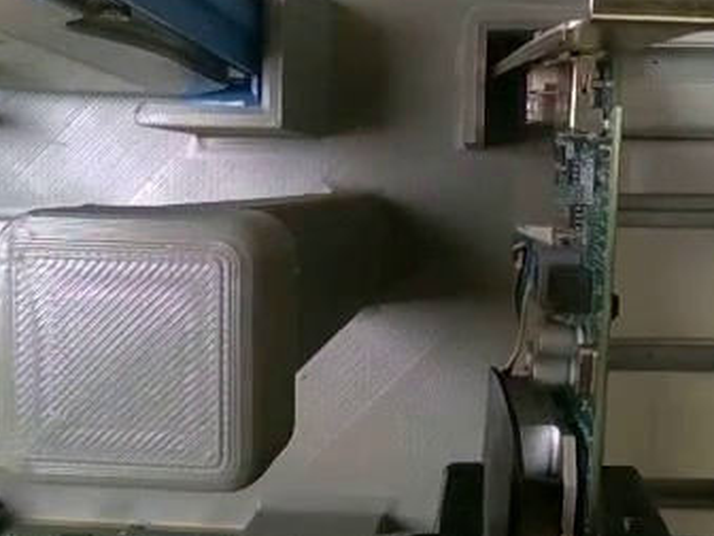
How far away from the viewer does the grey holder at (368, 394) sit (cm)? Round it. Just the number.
23
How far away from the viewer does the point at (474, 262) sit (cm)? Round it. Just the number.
22
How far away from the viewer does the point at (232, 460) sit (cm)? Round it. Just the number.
9
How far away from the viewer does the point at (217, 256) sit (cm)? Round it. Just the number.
8
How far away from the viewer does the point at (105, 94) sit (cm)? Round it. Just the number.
23
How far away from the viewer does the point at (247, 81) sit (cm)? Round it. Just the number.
19
